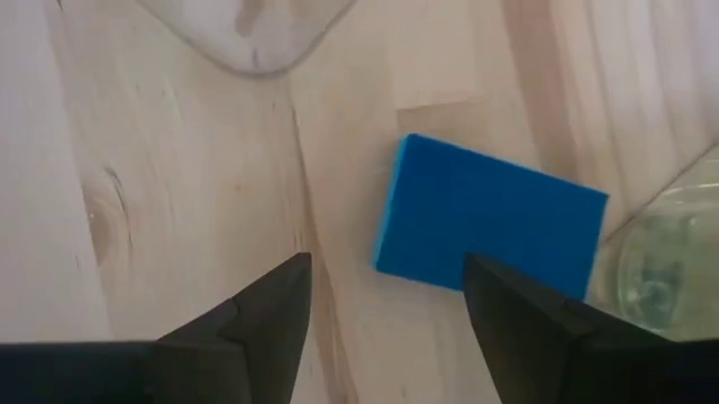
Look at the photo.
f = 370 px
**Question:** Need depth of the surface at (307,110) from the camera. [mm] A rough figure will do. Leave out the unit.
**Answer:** 166

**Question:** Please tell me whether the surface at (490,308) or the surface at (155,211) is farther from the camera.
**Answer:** surface at (155,211)

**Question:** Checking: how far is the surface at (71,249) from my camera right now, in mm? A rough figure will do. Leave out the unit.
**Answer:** 149

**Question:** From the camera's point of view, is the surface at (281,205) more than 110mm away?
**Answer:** yes

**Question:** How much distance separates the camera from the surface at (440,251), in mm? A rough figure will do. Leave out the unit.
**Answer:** 163

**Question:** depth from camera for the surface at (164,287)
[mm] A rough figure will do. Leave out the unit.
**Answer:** 155

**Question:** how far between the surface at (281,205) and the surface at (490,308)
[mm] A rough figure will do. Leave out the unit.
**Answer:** 103

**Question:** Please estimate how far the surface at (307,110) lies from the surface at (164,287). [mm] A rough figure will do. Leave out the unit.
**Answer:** 99

